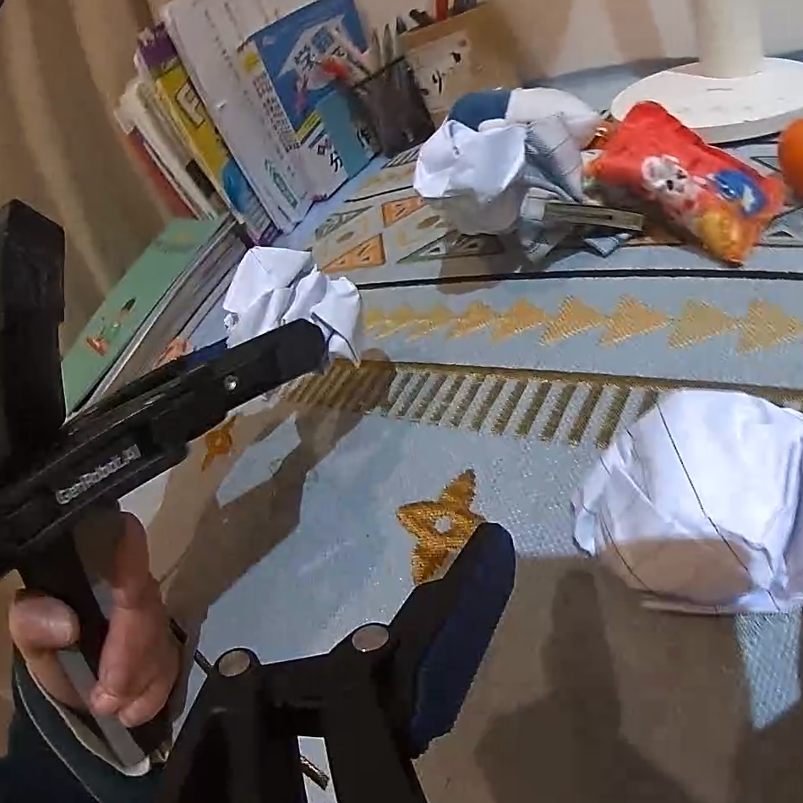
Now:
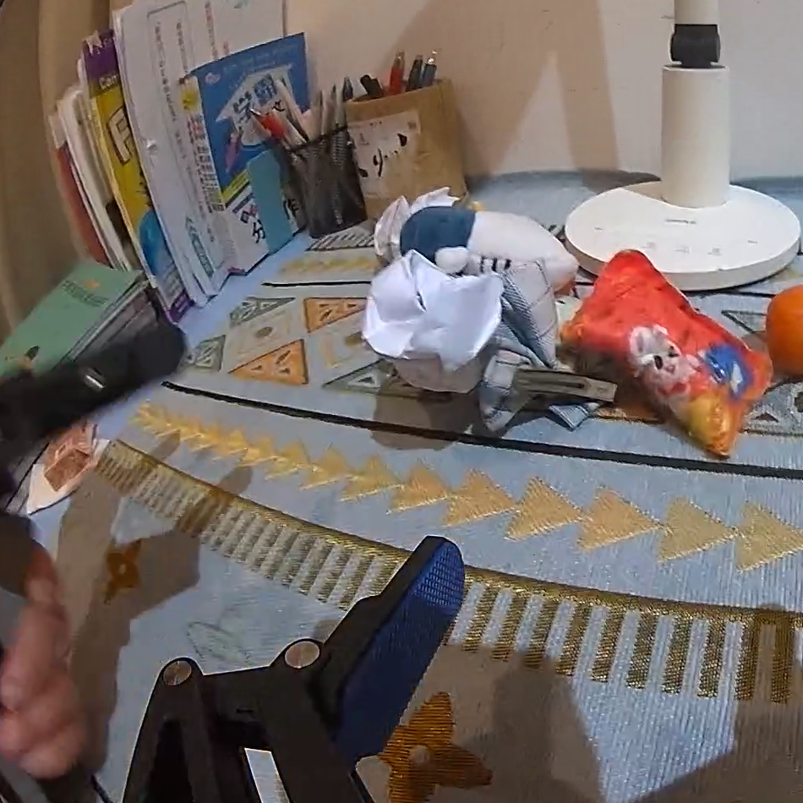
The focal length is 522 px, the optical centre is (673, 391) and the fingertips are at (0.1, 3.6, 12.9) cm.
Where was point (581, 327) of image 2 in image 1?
[600, 162]
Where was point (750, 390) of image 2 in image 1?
[764, 211]
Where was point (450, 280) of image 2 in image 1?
[480, 133]
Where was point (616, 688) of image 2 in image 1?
[617, 452]
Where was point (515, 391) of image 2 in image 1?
[548, 223]
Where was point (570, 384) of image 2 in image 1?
[599, 215]
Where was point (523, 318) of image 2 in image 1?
[548, 160]
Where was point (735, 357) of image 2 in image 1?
[748, 182]
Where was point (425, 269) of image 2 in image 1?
[463, 131]
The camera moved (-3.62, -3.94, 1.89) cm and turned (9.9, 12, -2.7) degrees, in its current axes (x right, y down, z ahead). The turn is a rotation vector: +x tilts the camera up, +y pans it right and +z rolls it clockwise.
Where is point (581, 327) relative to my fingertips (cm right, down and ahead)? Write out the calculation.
Same point in image 1: (600, 162)
Lens distortion: large, but it mostly cancels out here
With the camera's turn undone = (600, 162) rotated by (-9.9, -12, 2.7) degrees = (500, 249)
Parallax in x = 500 - 581 = -81 px
Pixels from centre = 500 - 673 = -173 px
Depth = (focal length * move right - pixels from centre * move ahead) / parallax = (522 * (-3.62) - (-173) * 1.89) / (-81) = (-1889.64 - (-326.97)) / (-81) = -1562.67 / (-81) = 19.3 cm
Right of the camera = (x - centre x) * depth / focal length = (581 - 673) * 19.3 / 522 = -3.4 cm
Down from the camera = (y - centre y) * depth / focal length = (327 - 391) * 19.3 / 522 = -2.4 cm
Offset = (right, down, depth) - fingertips = (-3.4, -2.4, 19.3) - (0.1, 3.6, 12.9) = (-3.5, -6.0, 6.4) cm
Would the fingertips close on that exact spot? no
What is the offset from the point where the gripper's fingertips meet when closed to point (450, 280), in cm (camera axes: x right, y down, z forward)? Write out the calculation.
Same point in image 1: (480, 133)
Lens distortion: too large to triangulate
Depth by eye ≈ 15.1 cm
Right of the camera ≈ -7.0 cm
Down from the camera ≈ -3.5 cm
Offset = (right, down, depth) - fingertips = (-7.0, -3.5, 15.1) - (0.1, 3.6, 12.9) = (-7.1, -7.1, 2.2) cm
Would the fingertips close on that exact spot? no
